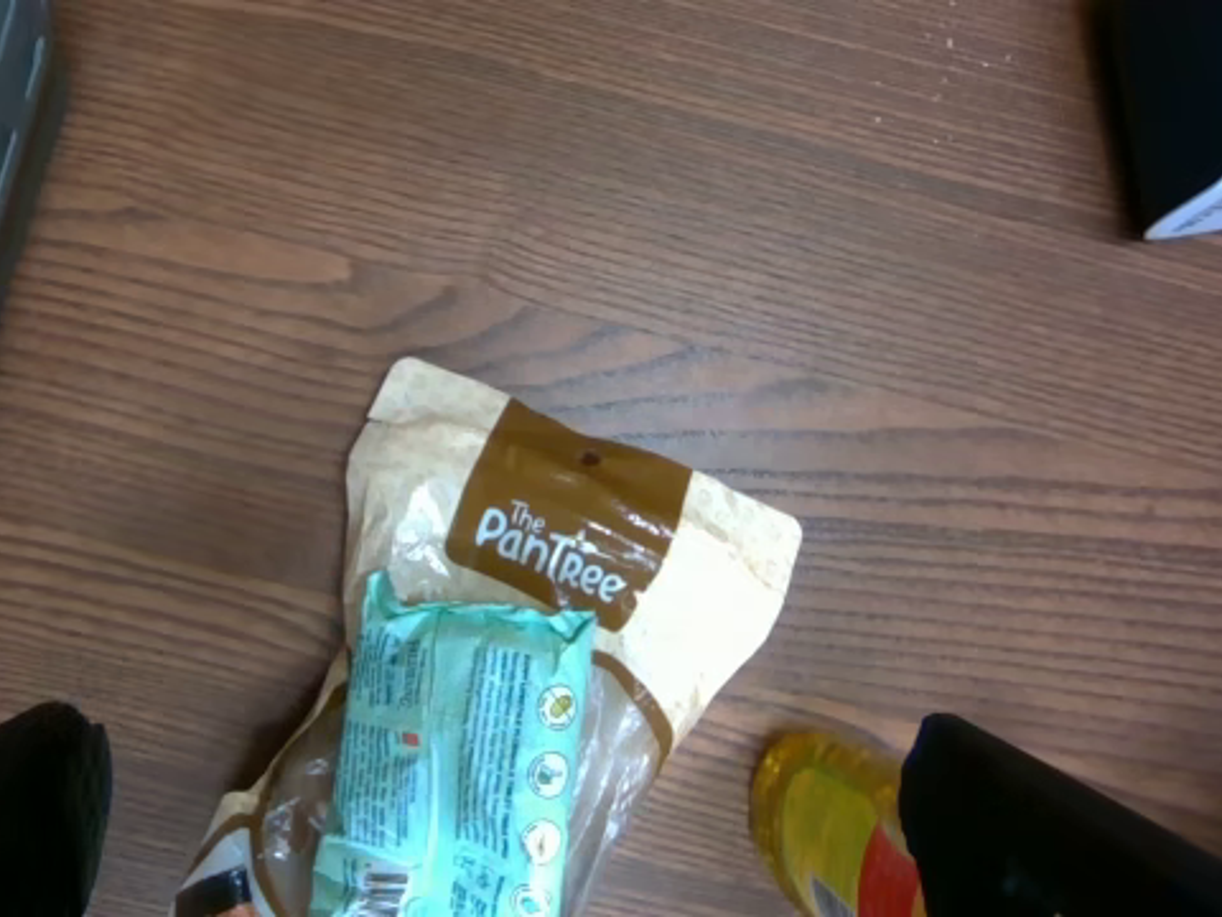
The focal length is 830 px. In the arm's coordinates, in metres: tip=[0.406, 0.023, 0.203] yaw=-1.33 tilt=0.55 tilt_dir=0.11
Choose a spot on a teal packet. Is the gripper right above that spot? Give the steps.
Teal packet: pixel (456, 773)
Spot straight below the gripper: (448, 618)
Error right in the image ~ 0.004 m
Error up in the image ~ -0.044 m
Image right, in the arm's axes = (cos(yaw), sin(yaw)) = (cos(-1.33), sin(-1.33)) = (0.238, -0.971)
Image up, in the arm's axes = (-sin(yaw), cos(yaw)) = (0.971, 0.238)
Move = error right * image right + error up * image up = 0.004 * (0.238, -0.971) + (-0.044) * (0.971, 0.238) = (-0.042, -0.014) m
Goal = tip + move = (0.406, 0.023) + (-0.042, -0.014) = (0.364, 0.009) m
Length of the move = sqrt((-0.042)**2 + (-0.014)**2) = 0.044 m
Lined up (within 0.02 m)? 0.044 >= 0.02, so no
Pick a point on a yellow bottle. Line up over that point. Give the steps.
Yellow bottle: pixel (826, 824)
Spot straight below the gripper: (448, 618)
Error right in the image ~ 0.117 m
Error up in the image ~ -0.063 m
Image right, in the arm's axes = (cos(yaw), sin(yaw)) = (cos(-1.33), sin(-1.33)) = (0.238, -0.971)
Image up, in the arm's axes = (-sin(yaw), cos(yaw)) = (0.971, 0.238)
Move = error right * image right + error up * image up = 0.117 * (0.238, -0.971) + (-0.063) * (0.971, 0.238) = (-0.033, -0.129) m
Goal = tip + move = (0.406, 0.023) + (-0.033, -0.129) = (0.373, -0.106) m
Length of the move = sqrt((-0.033)**2 + (-0.129)**2) = 0.133 m
Lined up already (within 0.02 m)? 0.133 >= 0.02, so no
